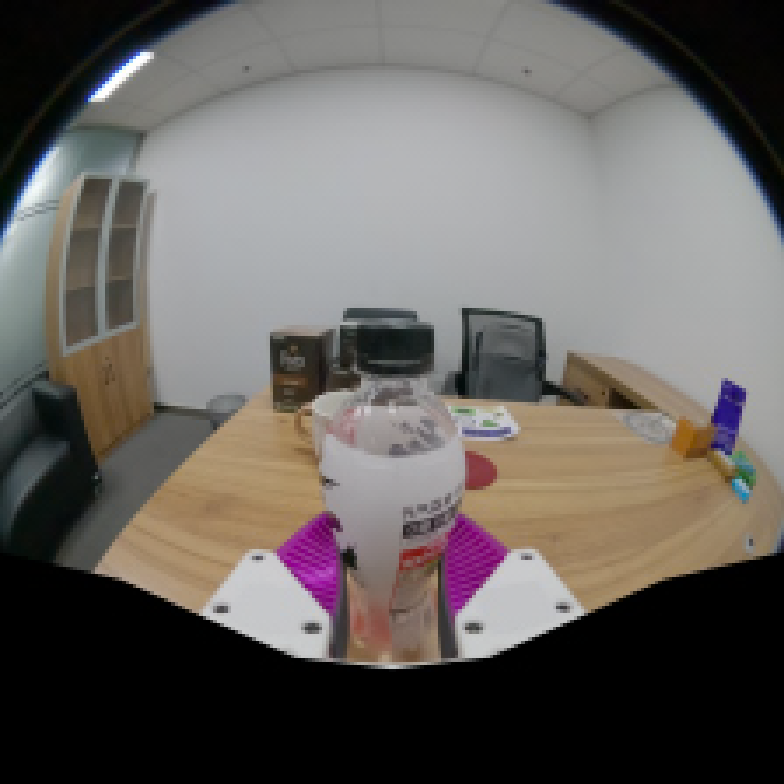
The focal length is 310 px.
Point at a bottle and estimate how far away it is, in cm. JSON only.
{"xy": [393, 456], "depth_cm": 9.0}
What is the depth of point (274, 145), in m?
1.324
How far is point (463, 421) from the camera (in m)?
0.561
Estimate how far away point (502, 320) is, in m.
1.370
